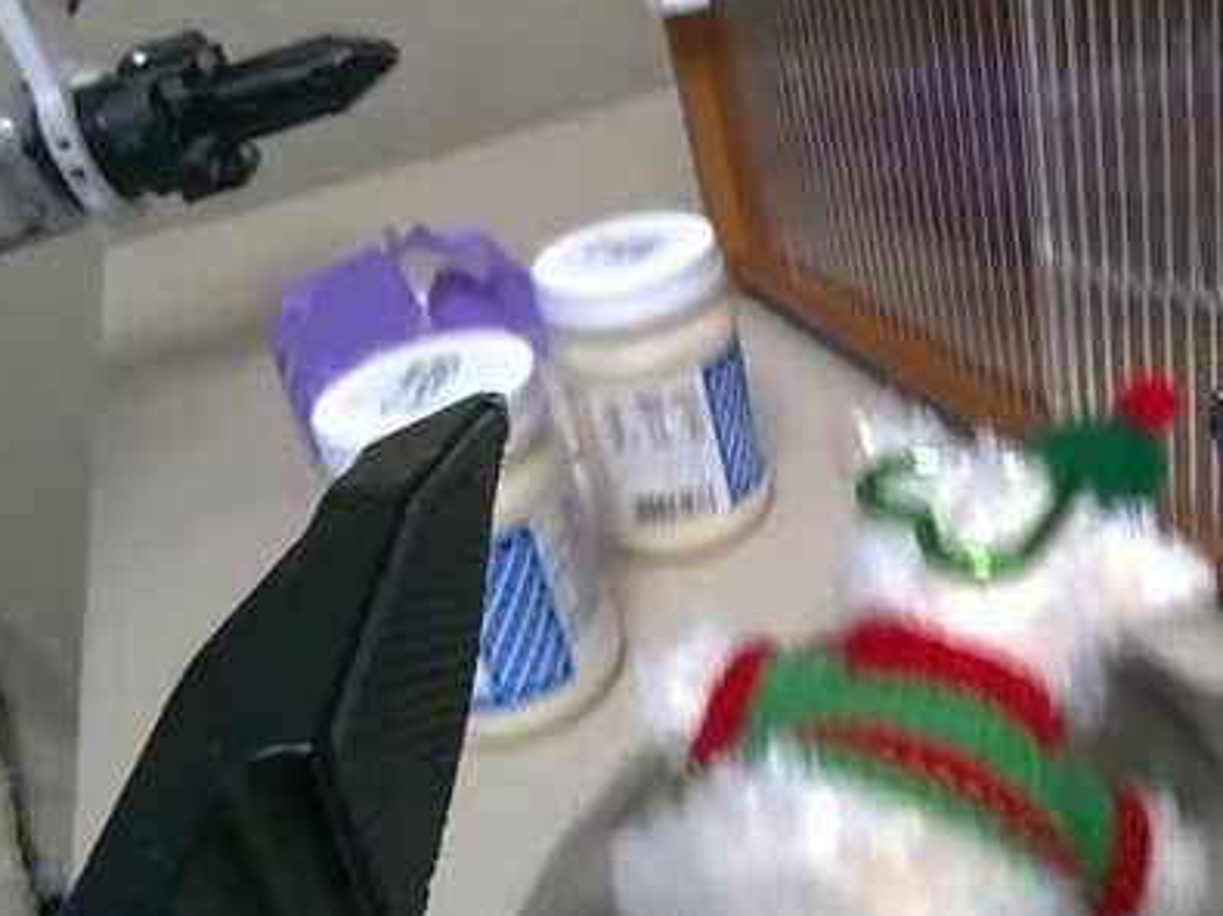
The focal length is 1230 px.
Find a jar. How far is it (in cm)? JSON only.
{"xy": [636, 295], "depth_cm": 33.8}
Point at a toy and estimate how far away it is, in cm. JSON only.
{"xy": [890, 796], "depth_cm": 20.2}
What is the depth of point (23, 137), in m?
0.467
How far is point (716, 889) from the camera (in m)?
0.212
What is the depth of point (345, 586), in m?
0.078
